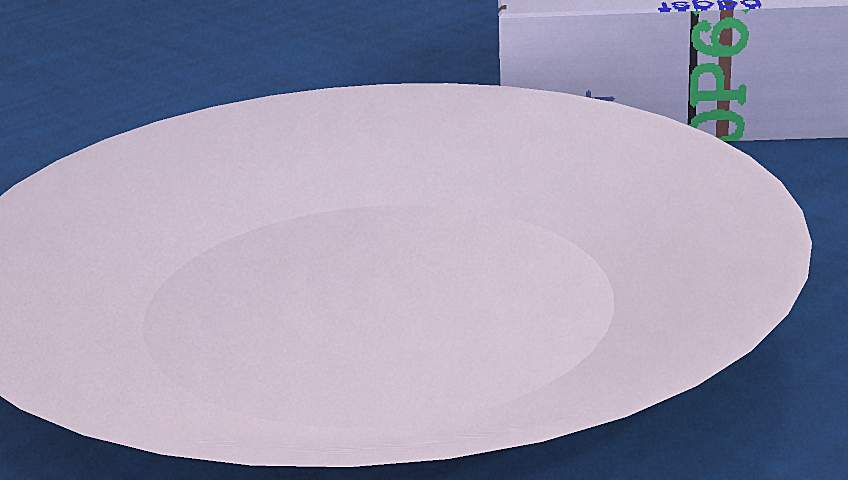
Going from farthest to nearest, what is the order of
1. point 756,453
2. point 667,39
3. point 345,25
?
point 345,25
point 667,39
point 756,453

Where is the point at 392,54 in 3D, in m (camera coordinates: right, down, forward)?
(-0.009, -0.054, 0.446)

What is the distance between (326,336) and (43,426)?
0.176ft

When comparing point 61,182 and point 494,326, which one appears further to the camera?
point 61,182

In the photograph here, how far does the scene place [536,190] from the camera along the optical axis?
1.088ft

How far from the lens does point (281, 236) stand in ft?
1.069

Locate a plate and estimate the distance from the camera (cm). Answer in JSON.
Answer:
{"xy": [386, 274], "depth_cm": 30.7}

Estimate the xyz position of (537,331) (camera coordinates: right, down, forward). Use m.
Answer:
(0.021, 0.017, 0.283)

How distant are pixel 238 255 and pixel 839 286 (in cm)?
12.2

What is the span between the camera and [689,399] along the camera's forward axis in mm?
266

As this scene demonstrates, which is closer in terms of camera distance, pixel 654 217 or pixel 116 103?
pixel 654 217

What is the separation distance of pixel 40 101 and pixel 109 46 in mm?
48

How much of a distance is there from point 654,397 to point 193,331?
0.099 meters

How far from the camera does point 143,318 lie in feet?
0.967

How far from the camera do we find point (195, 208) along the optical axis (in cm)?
32.9

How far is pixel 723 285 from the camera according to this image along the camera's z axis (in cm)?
27.4

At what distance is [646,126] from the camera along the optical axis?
333 mm

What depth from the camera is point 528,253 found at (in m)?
0.313
